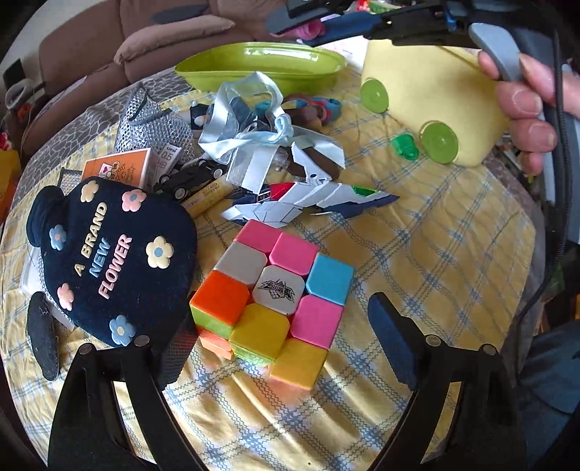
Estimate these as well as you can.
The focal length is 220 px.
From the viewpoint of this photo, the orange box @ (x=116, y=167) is 149 mm away.
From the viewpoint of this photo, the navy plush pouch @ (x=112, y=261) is 118 mm away.
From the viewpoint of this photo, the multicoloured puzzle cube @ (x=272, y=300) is 90 mm away.
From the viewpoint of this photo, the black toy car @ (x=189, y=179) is 163 mm away.
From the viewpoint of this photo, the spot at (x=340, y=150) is 186 mm away.
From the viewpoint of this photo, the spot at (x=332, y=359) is 120 mm away.
